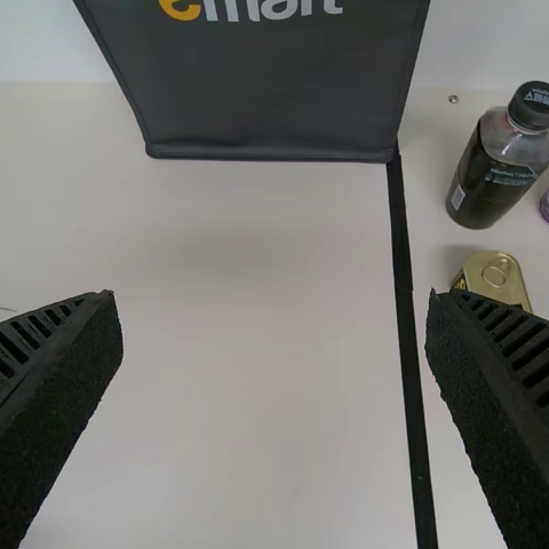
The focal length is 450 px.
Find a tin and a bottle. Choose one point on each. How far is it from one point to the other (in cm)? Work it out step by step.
Tin: pixel (490, 273), depth ≈ 43.2 cm
Bottle: pixel (509, 149), depth ≈ 39.5 cm
Difference across the image ≈ 11.0 cm
Depth difference = 43.2 − 39.5 = 3.7 cm
Straight-line distance = √(difference across the image² + depth difference²) = √(11.0² + 3.7²) = 11.6 cm
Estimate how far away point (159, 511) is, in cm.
38.3
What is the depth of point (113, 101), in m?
0.577
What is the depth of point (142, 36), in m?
0.393
